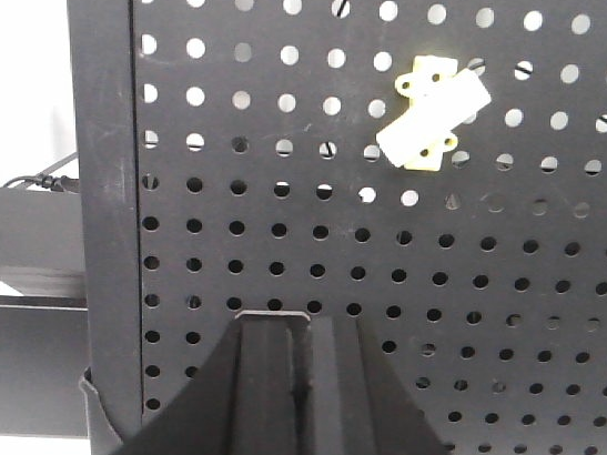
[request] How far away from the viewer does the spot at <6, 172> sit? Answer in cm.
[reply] 91 centimeters
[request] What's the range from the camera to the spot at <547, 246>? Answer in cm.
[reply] 20 centimeters
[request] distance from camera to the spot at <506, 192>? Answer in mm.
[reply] 196 millimeters
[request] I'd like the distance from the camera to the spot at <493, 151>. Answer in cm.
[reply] 19 centimeters
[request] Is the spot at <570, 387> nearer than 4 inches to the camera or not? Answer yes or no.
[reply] No
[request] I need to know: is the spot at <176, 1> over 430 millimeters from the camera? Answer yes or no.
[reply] No
